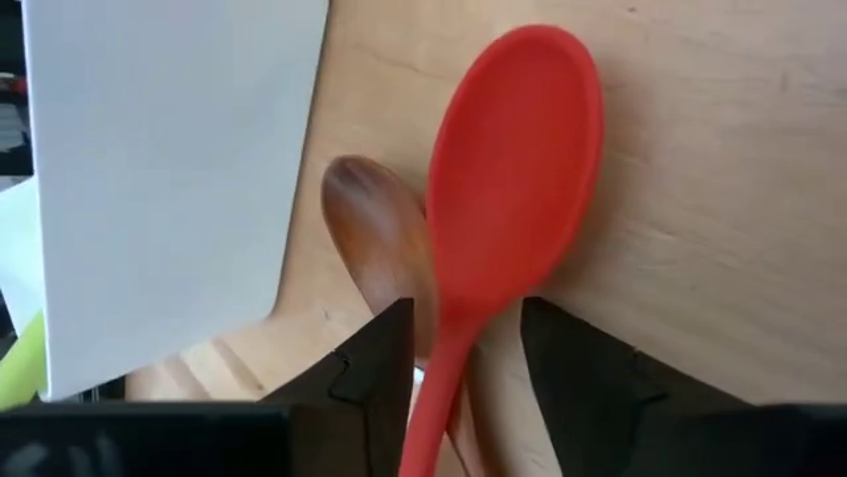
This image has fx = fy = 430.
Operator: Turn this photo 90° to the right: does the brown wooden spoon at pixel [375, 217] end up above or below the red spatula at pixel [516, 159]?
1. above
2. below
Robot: 1
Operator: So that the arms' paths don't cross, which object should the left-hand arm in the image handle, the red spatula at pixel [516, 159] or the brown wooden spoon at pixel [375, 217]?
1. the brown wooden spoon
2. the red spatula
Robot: 1
